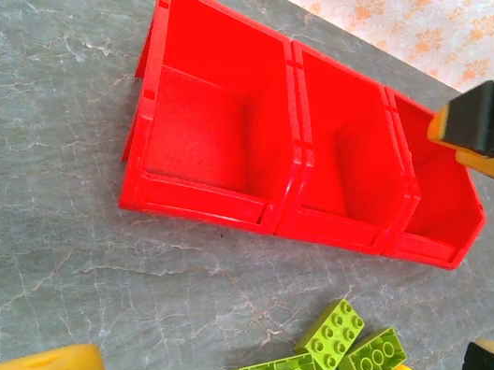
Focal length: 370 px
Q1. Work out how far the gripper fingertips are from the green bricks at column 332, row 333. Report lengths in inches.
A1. 8.7 inches

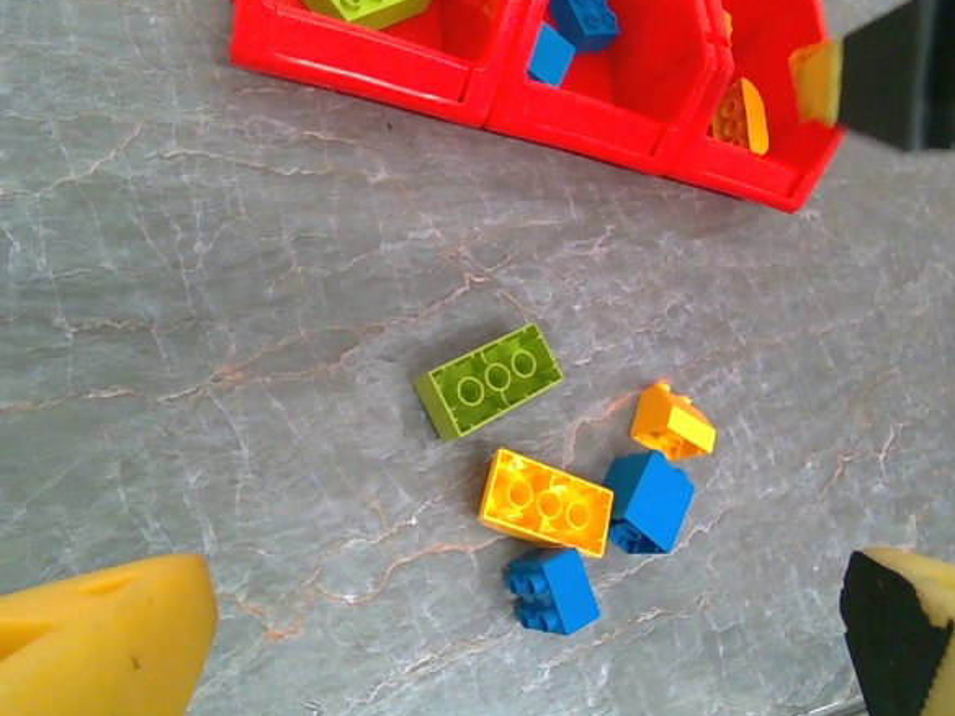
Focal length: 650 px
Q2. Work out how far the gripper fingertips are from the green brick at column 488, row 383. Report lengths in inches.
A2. 7.9 inches

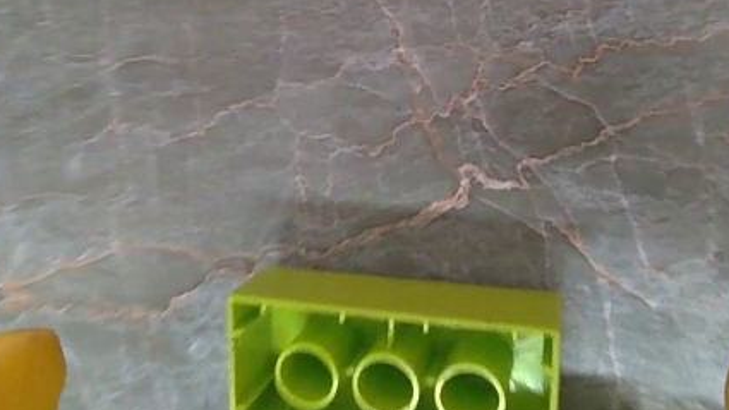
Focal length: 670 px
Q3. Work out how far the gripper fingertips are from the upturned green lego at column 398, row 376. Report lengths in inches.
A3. 1.7 inches

